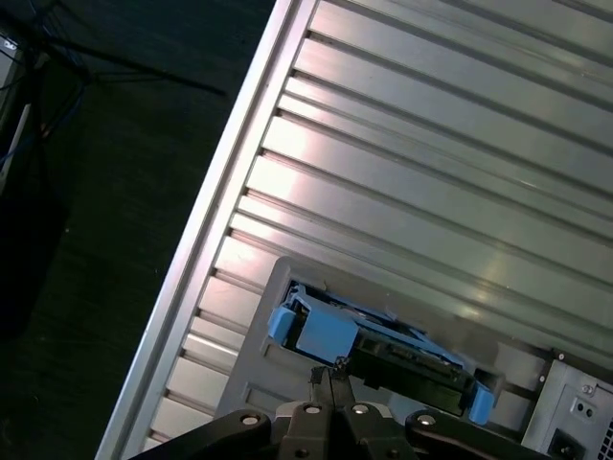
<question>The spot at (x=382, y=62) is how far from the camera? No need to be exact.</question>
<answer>From where the picture was taken, the spot at (x=382, y=62) is about 352 mm away.</answer>
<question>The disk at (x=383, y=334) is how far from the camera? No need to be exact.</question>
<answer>From where the picture was taken, the disk at (x=383, y=334) is about 210 mm away.</answer>
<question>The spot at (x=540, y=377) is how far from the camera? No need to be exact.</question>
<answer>From where the picture was taken, the spot at (x=540, y=377) is about 344 mm away.</answer>
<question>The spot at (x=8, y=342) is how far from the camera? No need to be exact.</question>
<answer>From where the picture was taken, the spot at (x=8, y=342) is about 1135 mm away.</answer>
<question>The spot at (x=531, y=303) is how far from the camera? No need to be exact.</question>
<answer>From where the picture was taken, the spot at (x=531, y=303) is about 348 mm away.</answer>
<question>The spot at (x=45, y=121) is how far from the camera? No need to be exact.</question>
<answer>From where the picture was taken, the spot at (x=45, y=121) is about 1149 mm away.</answer>
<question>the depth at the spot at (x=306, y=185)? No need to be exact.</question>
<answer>The spot at (x=306, y=185) sits 350 mm from the camera.</answer>
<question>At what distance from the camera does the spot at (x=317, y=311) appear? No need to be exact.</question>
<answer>From where the picture was taken, the spot at (x=317, y=311) is about 191 mm away.</answer>
